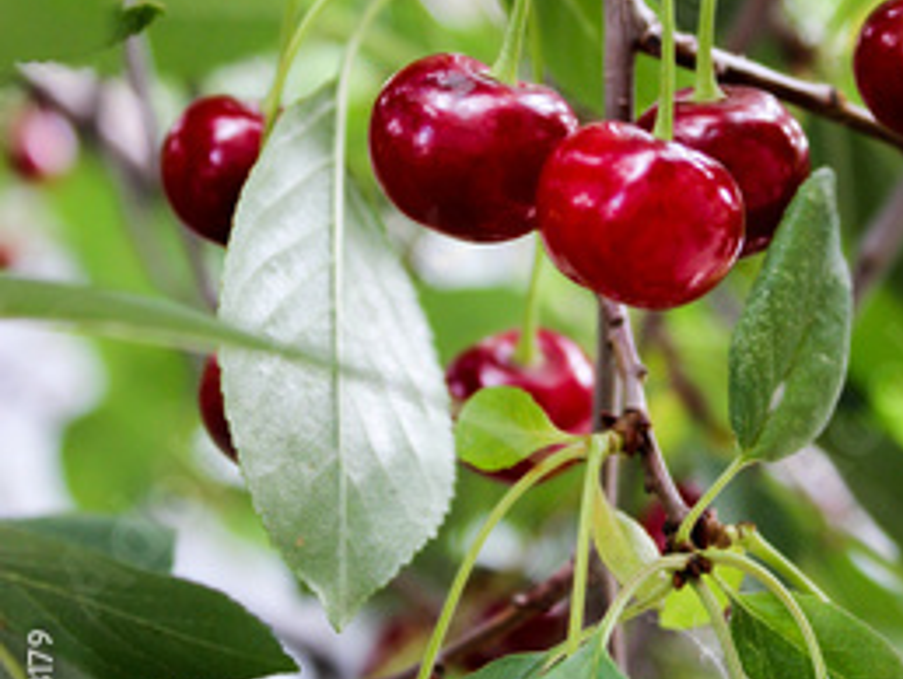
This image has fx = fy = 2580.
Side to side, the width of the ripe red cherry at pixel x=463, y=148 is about 1.9 cm.
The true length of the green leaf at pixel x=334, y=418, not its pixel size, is 5.1 cm.
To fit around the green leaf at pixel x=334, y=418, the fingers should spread 2.1 cm.
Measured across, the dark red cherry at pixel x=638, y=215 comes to 2.0 cm.
